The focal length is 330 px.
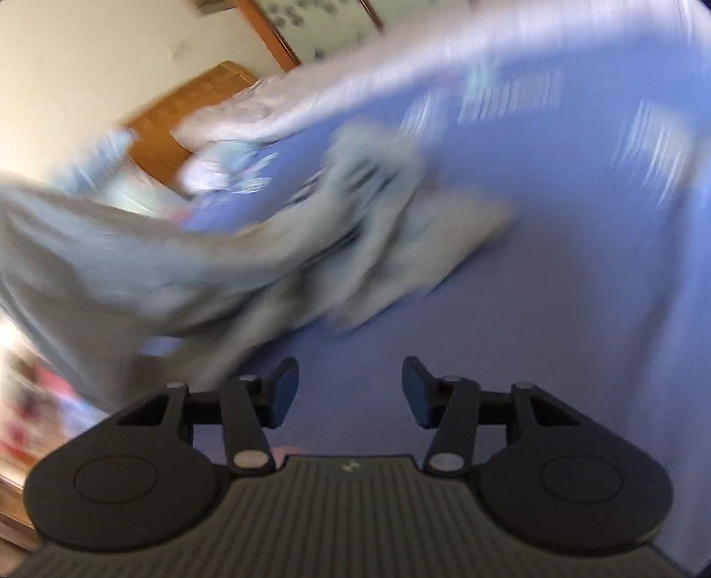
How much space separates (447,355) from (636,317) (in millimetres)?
106

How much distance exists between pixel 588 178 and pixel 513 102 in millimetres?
208

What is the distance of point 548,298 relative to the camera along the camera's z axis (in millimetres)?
159

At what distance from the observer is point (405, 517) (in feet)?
0.142

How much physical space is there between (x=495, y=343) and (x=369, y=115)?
23.11 inches

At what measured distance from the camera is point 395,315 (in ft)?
0.707

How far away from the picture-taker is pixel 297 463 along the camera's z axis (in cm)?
5.7

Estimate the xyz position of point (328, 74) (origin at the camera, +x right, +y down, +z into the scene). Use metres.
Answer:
(-0.090, -0.797, 1.043)

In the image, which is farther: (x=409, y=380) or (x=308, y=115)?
(x=308, y=115)

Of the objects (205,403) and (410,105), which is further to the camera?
(410,105)

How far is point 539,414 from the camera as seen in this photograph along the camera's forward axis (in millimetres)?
76

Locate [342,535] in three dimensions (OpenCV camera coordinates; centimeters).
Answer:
(-0.2, 3.7, 4.0)

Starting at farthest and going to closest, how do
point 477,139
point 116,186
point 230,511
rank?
1. point 116,186
2. point 477,139
3. point 230,511

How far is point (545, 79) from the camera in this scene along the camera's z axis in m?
0.335

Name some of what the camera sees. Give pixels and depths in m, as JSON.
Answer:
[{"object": "sheet", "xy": [556, 332], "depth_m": 0.144}]

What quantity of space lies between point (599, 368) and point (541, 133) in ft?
0.823

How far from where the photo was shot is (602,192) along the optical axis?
0.585ft

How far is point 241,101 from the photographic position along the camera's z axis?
1.276 metres
